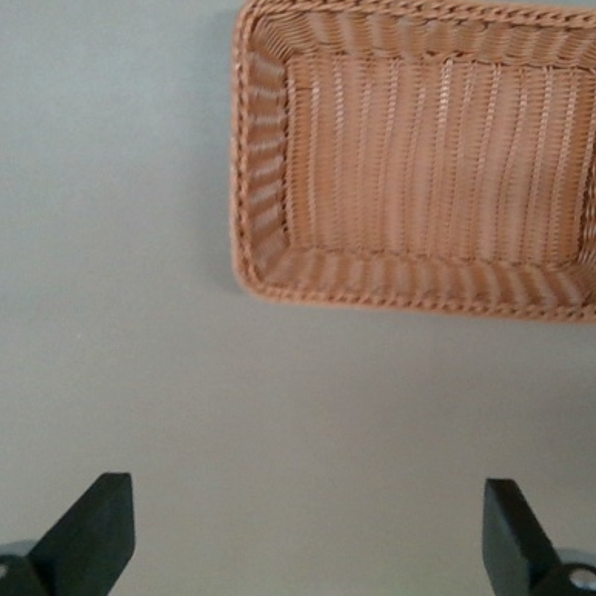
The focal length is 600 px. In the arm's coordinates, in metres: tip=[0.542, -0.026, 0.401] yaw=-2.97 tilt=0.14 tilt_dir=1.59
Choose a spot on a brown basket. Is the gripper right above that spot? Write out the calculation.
Brown basket: pixel (442, 154)
Going straight down, the gripper lands at: (344, 256)
Offset right in the picture ≈ 0.089 m
Offset up in the picture ≈ 0.090 m
Picture right, in the arm's axes = (cos(yaw), sin(yaw)) = (cos(-2.97), sin(-2.97)) = (-0.985, -0.171)
Picture up, in the arm's axes = (-sin(yaw), cos(yaw)) = (0.171, -0.985)
Move = offset right × picture right + offset up × picture up = 0.089 × (-0.985, -0.171) + 0.090 × (0.171, -0.985) = (-0.072, -0.104) m
Target = tip + move = (0.542, -0.026) + (-0.072, -0.104) = (0.470, -0.130) m
Length of the move = √((-0.072)² + (-0.104)²) = 0.126 m
Lined up (within 0.02 m)? 0.126 ≥ 0.02, so no
